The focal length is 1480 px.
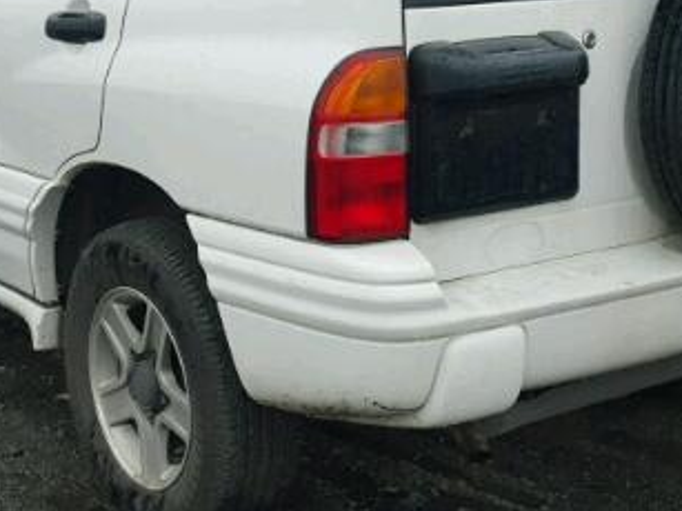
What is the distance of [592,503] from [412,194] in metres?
1.28

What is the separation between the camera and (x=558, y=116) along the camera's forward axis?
311 cm

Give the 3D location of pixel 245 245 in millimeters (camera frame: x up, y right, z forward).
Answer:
(21, -197, 3054)

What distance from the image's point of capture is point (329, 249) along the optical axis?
2.92m

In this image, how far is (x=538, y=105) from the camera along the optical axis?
10.1ft

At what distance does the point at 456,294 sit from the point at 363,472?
118 cm

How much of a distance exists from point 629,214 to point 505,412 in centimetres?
52

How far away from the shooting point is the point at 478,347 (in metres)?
2.90

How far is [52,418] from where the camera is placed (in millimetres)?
4425

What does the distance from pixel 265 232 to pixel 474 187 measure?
44 cm

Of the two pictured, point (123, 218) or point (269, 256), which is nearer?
point (269, 256)

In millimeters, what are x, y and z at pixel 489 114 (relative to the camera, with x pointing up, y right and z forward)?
(288, 304, 3005)

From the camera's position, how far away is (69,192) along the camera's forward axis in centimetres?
377

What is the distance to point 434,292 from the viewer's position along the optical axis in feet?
9.46

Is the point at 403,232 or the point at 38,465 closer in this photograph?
the point at 403,232

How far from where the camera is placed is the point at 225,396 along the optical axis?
10.6ft

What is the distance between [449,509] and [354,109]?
1340 millimetres

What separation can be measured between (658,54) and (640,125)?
17cm

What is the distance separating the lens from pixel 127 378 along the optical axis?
11.9 feet

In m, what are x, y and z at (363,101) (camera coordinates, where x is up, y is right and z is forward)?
(0.30, 0.04, 2.88)

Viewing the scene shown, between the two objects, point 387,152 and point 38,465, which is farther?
point 38,465
